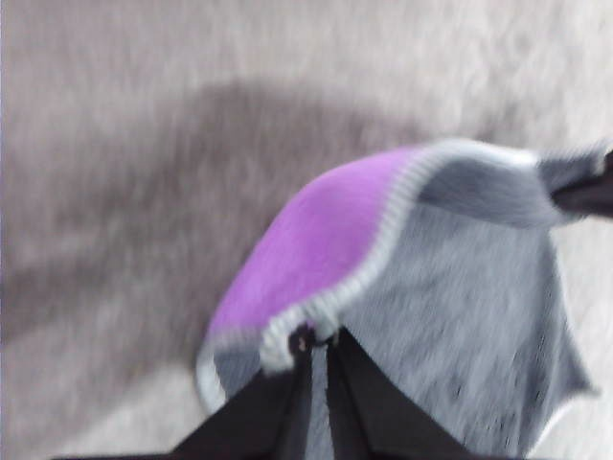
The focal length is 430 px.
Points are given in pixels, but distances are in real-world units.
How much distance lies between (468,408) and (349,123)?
0.15 metres

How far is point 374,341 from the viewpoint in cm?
17.5

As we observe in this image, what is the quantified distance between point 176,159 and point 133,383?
0.209ft

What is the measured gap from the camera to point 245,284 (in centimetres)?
13.7

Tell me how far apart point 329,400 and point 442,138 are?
14.5cm

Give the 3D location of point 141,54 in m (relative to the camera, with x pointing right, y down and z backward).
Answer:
(-0.050, -0.049, -0.122)

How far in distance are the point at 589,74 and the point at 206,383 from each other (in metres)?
0.34

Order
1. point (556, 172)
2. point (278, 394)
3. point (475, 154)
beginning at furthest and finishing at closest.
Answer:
point (556, 172) → point (475, 154) → point (278, 394)

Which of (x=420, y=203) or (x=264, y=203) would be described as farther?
(x=420, y=203)

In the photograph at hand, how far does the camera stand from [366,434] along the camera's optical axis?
0.07 m

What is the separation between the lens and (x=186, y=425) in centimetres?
12.8

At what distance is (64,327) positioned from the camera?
110mm

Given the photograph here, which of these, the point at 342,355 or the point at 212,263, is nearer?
the point at 342,355

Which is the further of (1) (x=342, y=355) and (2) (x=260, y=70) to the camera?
(2) (x=260, y=70)

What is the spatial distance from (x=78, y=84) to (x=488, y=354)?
211 mm

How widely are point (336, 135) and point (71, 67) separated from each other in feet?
0.29

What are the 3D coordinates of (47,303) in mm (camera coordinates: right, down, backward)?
(-67, 18, -107)

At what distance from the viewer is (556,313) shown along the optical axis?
0.27 m

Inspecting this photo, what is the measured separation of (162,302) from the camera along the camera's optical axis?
0.409ft

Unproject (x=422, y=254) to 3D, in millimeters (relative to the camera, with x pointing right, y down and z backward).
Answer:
(47, 11, -196)

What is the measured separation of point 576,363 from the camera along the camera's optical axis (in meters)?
0.29

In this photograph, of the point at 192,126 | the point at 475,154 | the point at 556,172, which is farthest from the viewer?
the point at 556,172

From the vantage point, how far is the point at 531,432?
249 millimetres
